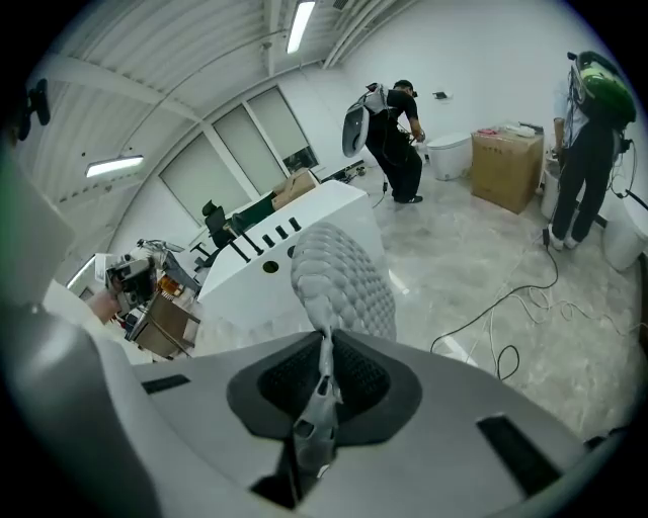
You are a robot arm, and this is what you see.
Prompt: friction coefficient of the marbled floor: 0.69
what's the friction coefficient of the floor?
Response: the floor's friction coefficient is 0.69.

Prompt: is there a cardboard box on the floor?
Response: yes, there's a brown cardboard box on the floor.

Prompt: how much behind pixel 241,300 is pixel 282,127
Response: About 1669 mm.

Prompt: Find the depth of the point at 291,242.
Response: About 946 mm.

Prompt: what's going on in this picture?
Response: a fisheye view past a gripper with a textured grey pad shows a bright room with a glossy floor, a big white piece of furniture, a cardboard box, loose cables and people wearing backpack-like gear.

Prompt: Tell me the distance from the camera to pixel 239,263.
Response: About 1017 mm.

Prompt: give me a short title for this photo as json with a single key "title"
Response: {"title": "gripper view of a white-walled room with people wearing backpacks"}

